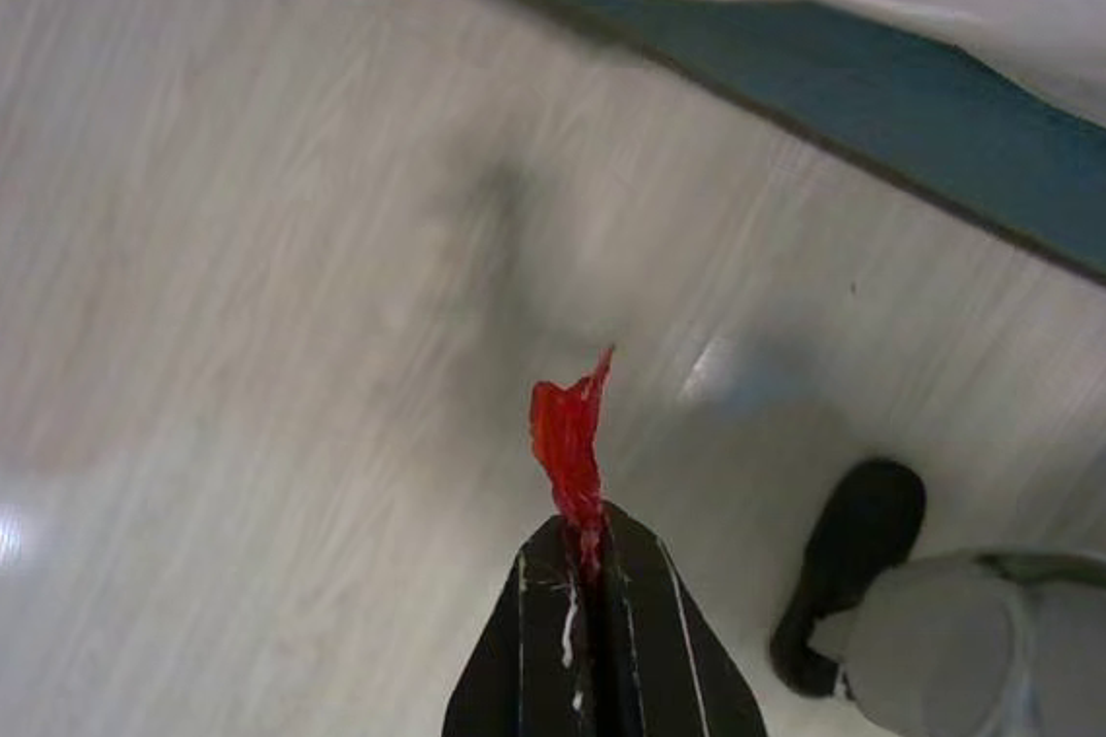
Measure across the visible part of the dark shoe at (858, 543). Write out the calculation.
Actual size ≈ 18.7 cm
Endpoints: (784, 681), (902, 464)
Size in pixels = √((902 − 784)² + (681 − 464)²) = 247 px
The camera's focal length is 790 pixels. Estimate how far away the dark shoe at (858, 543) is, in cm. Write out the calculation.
Depth = focal length × actual size / size in pixels = 790 × 18.7 / 247 = 59.8 cm
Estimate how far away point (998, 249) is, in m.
0.567
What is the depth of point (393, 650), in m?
0.695
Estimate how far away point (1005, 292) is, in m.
0.568
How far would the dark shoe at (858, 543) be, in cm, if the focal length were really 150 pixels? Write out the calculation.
Depth = focal length × actual size / size in pixels = 150 × 18.7 / 247 = 11.4 cm
